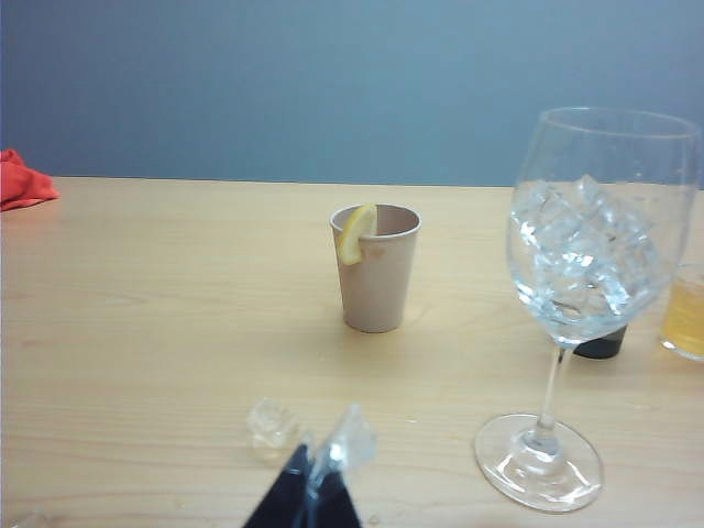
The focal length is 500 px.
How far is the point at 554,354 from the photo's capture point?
27.4 cm

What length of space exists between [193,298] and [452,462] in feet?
0.94

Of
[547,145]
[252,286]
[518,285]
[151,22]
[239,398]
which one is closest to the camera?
[547,145]

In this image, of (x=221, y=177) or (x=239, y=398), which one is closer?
(x=239, y=398)

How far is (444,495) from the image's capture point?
0.918 ft

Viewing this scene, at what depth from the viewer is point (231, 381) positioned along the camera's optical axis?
36.3 cm

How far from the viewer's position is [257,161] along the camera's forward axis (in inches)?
31.16

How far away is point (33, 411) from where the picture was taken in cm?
33.4

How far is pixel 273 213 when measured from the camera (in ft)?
2.21

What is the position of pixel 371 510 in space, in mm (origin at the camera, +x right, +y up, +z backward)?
(5, -132, -270)

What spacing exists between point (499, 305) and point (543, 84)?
0.43 metres

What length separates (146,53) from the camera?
720 mm

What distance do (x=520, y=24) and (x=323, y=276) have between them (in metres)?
0.47

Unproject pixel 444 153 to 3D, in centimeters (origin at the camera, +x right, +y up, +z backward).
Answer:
(13.1, 17.5, -78.2)

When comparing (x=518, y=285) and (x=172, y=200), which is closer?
(x=518, y=285)

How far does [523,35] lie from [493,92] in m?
0.08

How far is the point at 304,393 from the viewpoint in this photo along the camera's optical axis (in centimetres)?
35.3

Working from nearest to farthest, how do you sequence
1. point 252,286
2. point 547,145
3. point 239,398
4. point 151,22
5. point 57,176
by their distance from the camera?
point 547,145, point 239,398, point 252,286, point 151,22, point 57,176

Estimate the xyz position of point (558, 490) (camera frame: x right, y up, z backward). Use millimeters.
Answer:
(111, -126, -282)

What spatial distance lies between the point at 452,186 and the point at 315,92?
25.6 cm

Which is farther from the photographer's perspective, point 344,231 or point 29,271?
point 29,271

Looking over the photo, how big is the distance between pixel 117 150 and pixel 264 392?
0.60 meters

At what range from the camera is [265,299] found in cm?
46.9
